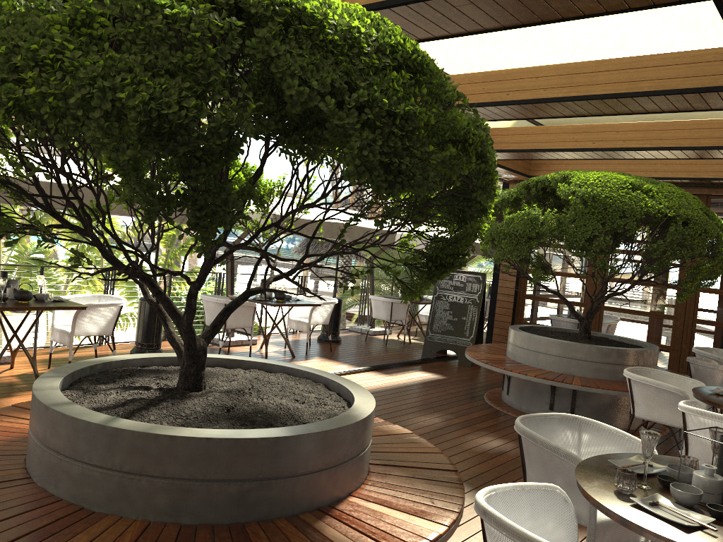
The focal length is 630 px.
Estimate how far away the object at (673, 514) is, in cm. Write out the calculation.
Edge pixels: (640, 497), (716, 531)
Real size ≈ 30.3 cm
Size in pixels = √((716 - 640)² + (531 - 497)²) = 83 px
Distance from the camera = focal length · real size / size in pixels = 630 · 30.3 / 83 = 230.0 cm
